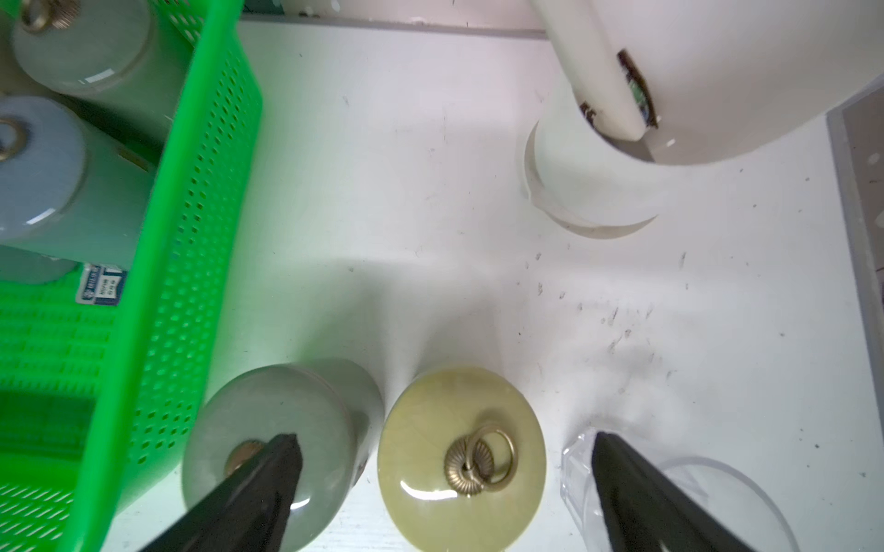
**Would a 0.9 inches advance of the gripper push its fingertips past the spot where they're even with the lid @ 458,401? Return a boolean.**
False

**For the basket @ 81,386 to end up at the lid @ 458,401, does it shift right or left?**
Right

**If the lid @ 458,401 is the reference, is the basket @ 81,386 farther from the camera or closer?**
Farther

